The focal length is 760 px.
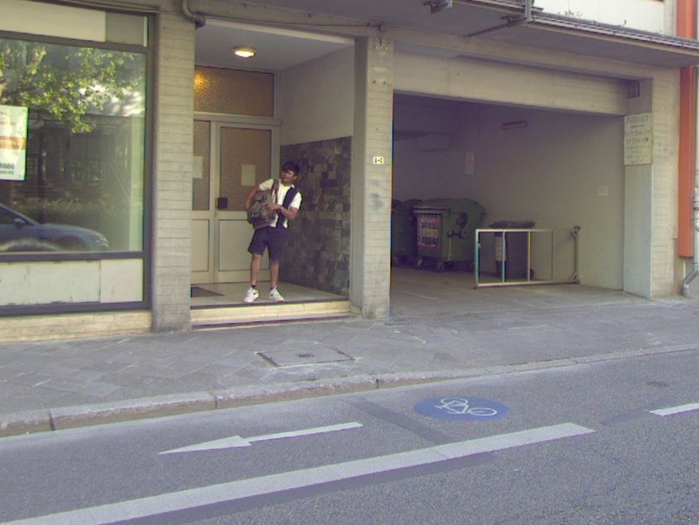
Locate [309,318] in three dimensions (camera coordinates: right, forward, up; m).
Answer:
(-0.46, 9.06, -0.61)

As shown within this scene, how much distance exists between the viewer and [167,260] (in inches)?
326

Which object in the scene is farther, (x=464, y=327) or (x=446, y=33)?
(x=446, y=33)

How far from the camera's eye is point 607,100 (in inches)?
482

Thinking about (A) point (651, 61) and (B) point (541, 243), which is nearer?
(A) point (651, 61)

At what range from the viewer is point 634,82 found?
12066 mm

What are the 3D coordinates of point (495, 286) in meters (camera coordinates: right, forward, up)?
(2.27, 11.91, -0.35)

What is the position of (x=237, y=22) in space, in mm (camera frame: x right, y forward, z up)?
(-1306, 8672, 2655)

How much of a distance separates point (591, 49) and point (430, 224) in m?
5.32

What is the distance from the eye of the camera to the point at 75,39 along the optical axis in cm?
767

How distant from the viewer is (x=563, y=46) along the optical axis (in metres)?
10.9

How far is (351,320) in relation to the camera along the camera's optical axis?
357 inches

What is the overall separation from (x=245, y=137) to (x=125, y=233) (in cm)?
309

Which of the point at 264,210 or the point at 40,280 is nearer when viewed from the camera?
the point at 40,280

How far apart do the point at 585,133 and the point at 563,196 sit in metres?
1.17

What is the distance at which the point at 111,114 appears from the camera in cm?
925

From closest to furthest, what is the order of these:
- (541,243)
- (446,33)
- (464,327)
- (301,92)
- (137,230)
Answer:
(137,230) → (464,327) → (446,33) → (301,92) → (541,243)

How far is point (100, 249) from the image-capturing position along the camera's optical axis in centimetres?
993

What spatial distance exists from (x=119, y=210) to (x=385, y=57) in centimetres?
369

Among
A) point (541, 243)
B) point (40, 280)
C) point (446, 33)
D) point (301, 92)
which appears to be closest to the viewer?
point (40, 280)

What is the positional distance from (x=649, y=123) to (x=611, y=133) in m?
0.88

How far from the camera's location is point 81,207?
11392 mm

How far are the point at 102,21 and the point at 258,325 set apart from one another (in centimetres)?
356
